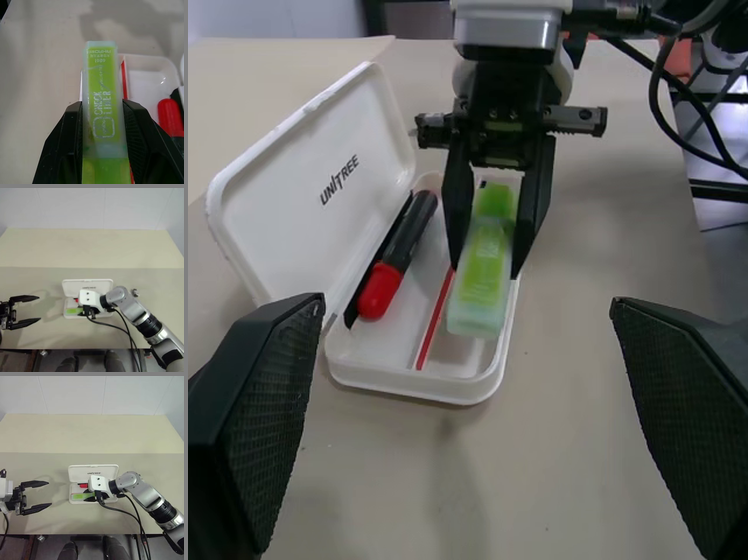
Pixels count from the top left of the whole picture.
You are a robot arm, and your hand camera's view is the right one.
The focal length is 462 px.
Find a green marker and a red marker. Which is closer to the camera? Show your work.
Green marker: at (482, 263), depth ≈ 22.3 cm
Red marker: at (395, 260), depth ≈ 27.3 cm
Compare the depths: 22.3 < 27.3
Closer to the camera: green marker
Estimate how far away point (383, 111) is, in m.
0.310
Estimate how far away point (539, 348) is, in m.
0.240
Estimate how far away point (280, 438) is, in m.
0.075
